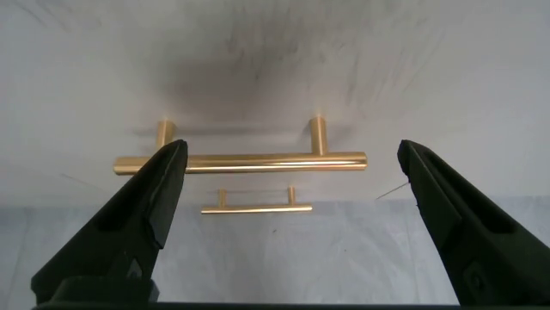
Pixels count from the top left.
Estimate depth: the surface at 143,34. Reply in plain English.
10.3cm or so.
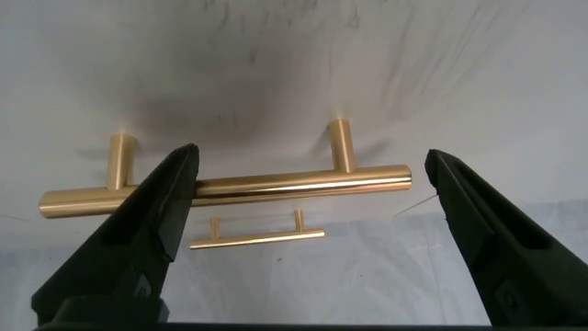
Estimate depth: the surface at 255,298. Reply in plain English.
48.2cm or so.
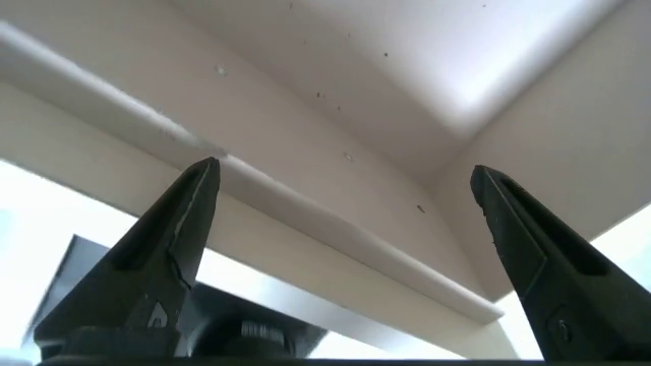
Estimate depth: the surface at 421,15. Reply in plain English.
22.5cm or so.
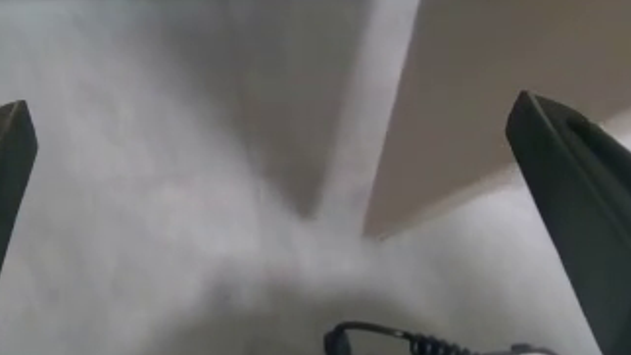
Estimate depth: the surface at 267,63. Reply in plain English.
88.3cm or so.
